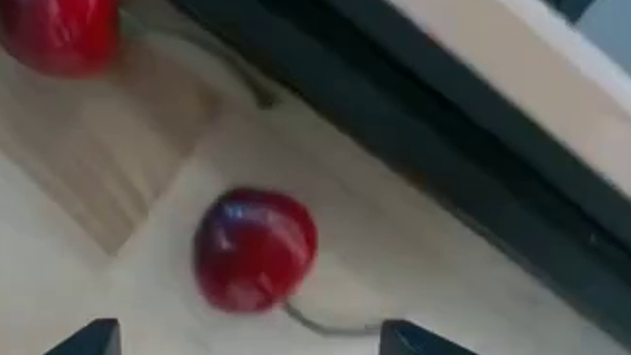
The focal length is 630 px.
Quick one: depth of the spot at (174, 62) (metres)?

0.137

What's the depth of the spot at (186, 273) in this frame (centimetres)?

14.2

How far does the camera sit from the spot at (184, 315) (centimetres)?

14.3

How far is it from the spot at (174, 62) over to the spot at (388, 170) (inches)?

2.1

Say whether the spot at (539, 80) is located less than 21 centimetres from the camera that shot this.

yes

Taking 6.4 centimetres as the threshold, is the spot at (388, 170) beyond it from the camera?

yes

